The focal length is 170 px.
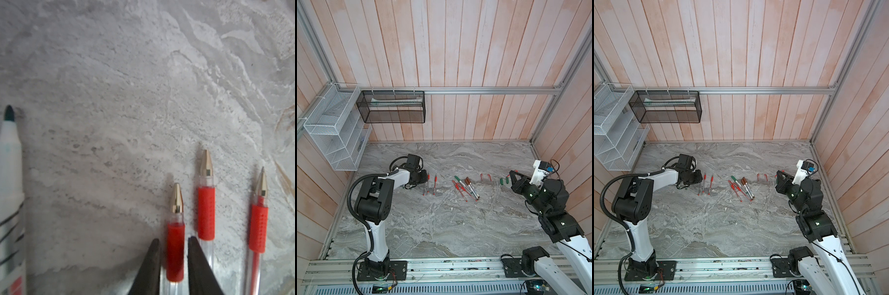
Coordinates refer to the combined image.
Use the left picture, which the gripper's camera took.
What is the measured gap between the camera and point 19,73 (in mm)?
88

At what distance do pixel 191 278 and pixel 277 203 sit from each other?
0.295 ft

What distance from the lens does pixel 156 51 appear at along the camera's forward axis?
0.326 feet

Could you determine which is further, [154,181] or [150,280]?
[154,181]

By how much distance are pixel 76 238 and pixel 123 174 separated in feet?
0.123

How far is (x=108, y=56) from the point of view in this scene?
0.095 meters

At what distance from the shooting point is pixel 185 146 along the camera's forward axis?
10.2 centimetres

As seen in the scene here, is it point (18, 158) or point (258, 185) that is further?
point (258, 185)

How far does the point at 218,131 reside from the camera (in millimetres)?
106

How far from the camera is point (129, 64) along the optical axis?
0.097 m

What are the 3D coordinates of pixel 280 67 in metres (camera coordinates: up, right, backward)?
(0.059, 0.105, -0.117)

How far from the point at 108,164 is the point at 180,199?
0.045m

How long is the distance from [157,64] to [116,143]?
0.163ft

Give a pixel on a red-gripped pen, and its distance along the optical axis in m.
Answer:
(175, 255), 0.091 m

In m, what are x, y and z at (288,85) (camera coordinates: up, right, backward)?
(0.047, 0.114, -0.118)

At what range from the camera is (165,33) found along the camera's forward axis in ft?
0.330

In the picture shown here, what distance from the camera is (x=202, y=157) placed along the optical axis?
0.100 metres
